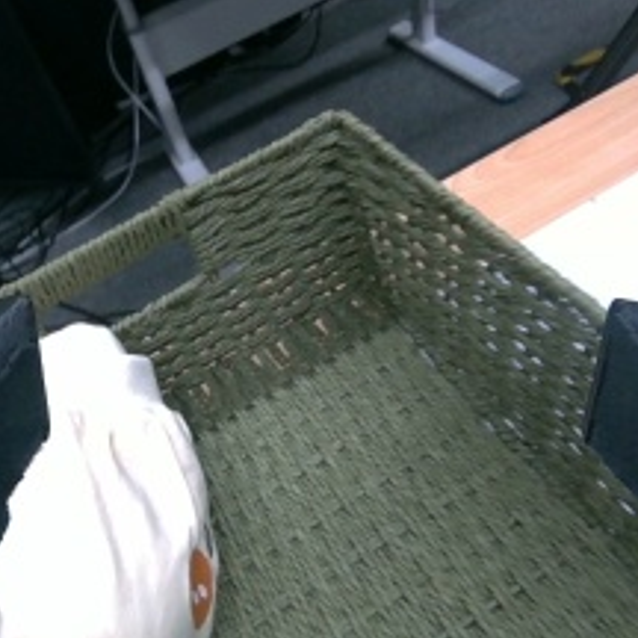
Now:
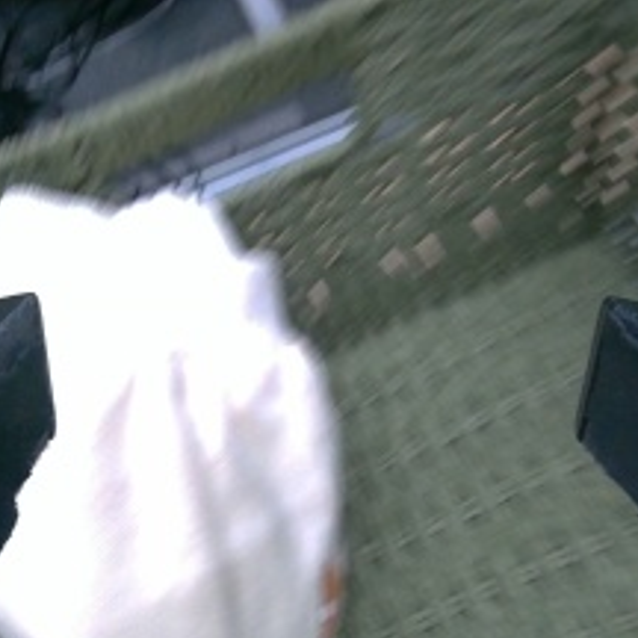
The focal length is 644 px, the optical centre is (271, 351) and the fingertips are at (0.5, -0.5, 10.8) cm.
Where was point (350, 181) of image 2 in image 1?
[208, 304]
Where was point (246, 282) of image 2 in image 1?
[128, 367]
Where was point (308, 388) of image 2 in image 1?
[177, 434]
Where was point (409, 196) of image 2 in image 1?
[258, 311]
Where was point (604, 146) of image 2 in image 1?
[389, 264]
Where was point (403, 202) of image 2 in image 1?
[255, 315]
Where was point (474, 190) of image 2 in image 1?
[307, 302]
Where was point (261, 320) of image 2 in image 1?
[142, 394]
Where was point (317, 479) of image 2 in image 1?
[187, 494]
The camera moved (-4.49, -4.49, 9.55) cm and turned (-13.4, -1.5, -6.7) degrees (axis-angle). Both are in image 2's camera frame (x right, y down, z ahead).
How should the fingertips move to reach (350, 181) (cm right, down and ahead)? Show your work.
Match in image 1: (208, 304)
Lens distortion: small
With the camera's turn undone = (208, 304) rotated by (13.4, 1.5, 6.7) degrees = (238, 141)
Parallax in x = 238 - 350 = -112 px
Pixels from centre = 238 - 271 = -33 px
Depth = (focal length × move right - pixels from centre × move ahead) / parallax = (644 × (-4.49) - (-33) × 9.55) / (-112) = (-2891.56 - (-315.15)) / (-112) = -2576.41 / (-112) = 23.0 cm
Right of the camera = (x - centre x) × depth / focal length = (350 - 271) × 23.0 / 644 = 2.8 cm
Down from the camera = (y - centre y) × depth / focal length = (181 - 351) × 23.0 / 644 = -6.1 cm
From the fingertips = (right, down, depth) - fingertips = (2.8, -6.1, 23.0) - (0.5, -0.5, 10.8) = (2.3, -5.6, 12.2) cm
Between the fingers? no
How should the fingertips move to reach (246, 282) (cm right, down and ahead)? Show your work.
Match in image 1: (128, 367)
Lens distortion: small
With the camera's turn undone = (128, 367) rotated by (13.4, 1.5, 6.7) degrees = (150, 199)
Parallax in x = 150 - 246 = -96 px
Pixels from centre = 150 - 271 = -121 px
Depth = (focal length × move right - pixels from centre × move ahead) / parallax = (644 × (-4.49) - (-121) × 9.55) / (-96) = (-2891.56 - (-1155.55)) / (-96) = -1736.01 / (-96) = 18.1 cm
Right of the camera = (x - centre x) × depth / focal length = (246 - 271) × 18.1 / 644 = -0.7 cm
Down from the camera = (y - centre y) × depth / focal length = (282 - 351) × 18.1 / 644 = -1.9 cm
From the fingertips = (right, down, depth) - fingertips = (-0.7, -1.9, 18.1) - (0.5, -0.5, 10.8) = (-1.2, -1.4, 7.3) cm
Between the fingers? no
